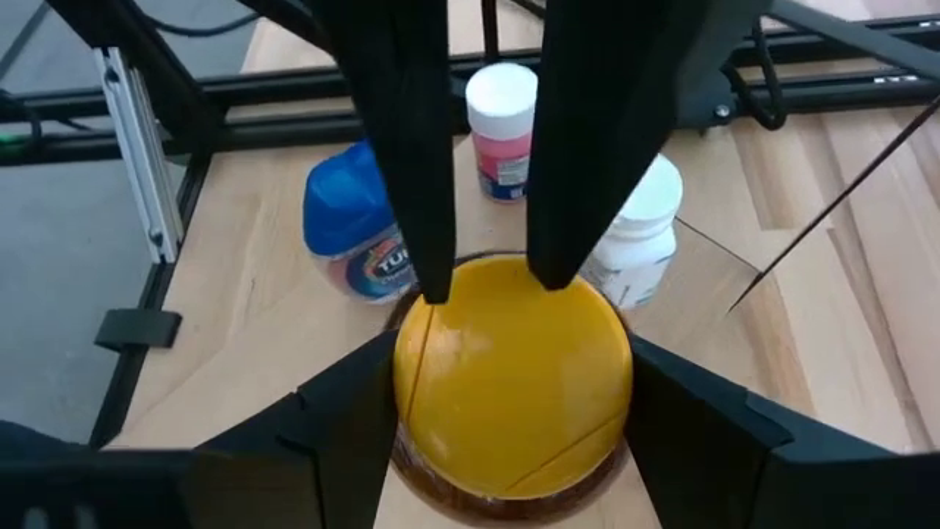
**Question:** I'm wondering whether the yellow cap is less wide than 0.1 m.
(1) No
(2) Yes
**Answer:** (2)

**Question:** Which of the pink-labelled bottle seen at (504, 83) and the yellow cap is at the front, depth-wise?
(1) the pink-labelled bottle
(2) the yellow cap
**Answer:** (2)

